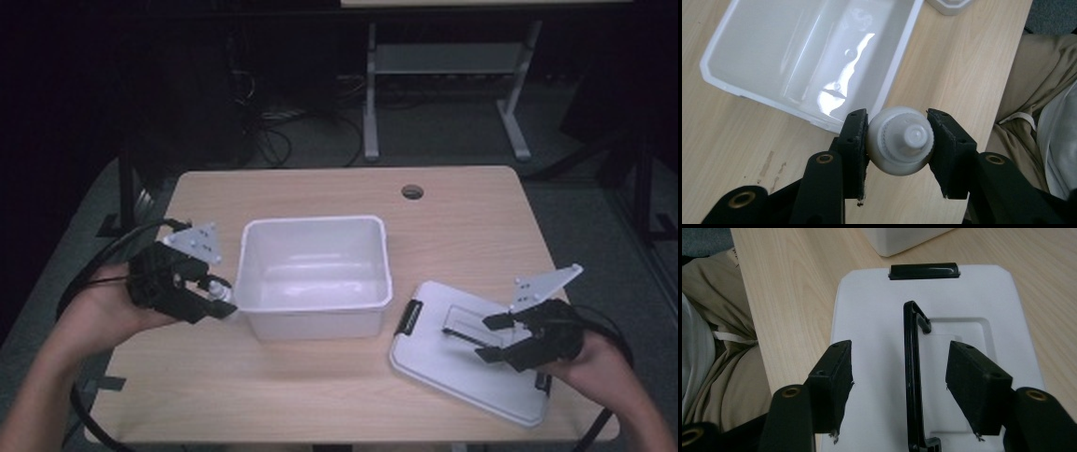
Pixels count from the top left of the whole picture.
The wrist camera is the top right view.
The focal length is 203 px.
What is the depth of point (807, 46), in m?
0.329
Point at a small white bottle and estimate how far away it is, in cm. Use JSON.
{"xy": [899, 147], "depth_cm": 8.0}
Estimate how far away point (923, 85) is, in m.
0.309
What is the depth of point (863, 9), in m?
0.334
